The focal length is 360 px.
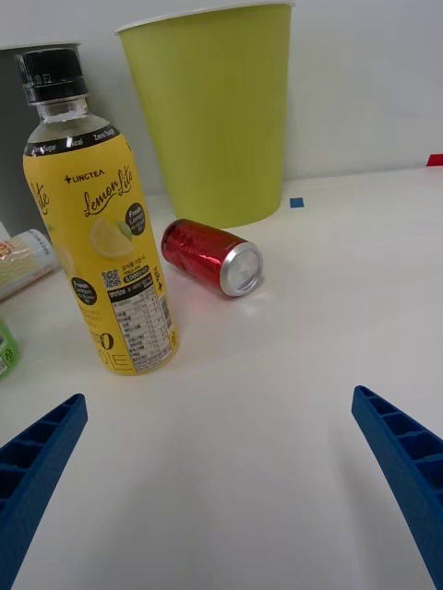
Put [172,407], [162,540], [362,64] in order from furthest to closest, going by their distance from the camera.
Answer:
[362,64] → [172,407] → [162,540]

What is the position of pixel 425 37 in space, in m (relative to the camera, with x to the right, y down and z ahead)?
(0.277, -0.349, 0.485)

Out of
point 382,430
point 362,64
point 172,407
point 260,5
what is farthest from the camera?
point 362,64

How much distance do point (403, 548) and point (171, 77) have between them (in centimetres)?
42.4

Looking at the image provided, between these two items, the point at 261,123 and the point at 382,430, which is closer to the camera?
the point at 382,430

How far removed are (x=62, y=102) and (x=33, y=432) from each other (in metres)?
0.159

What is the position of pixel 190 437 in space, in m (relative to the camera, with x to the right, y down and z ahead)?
(-0.018, 0.088, 0.225)

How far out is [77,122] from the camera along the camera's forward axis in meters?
0.190

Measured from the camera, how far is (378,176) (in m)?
0.569

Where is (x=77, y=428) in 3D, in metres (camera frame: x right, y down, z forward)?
(-0.054, 0.050, 0.137)

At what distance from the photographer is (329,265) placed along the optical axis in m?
0.370

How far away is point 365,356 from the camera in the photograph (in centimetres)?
26.2

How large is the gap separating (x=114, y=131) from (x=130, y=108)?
415mm

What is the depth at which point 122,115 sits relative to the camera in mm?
565

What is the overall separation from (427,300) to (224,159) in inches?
10.44

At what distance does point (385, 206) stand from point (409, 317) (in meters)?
0.234

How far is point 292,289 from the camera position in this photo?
0.344 meters

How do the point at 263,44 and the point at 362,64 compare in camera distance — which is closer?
the point at 263,44

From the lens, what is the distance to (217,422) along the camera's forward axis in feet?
0.759

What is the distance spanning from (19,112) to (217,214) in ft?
0.838

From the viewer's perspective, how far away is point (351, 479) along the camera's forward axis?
191 mm

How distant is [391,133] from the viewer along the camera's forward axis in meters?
0.559

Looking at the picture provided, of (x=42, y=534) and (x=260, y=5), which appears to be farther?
(x=260, y=5)
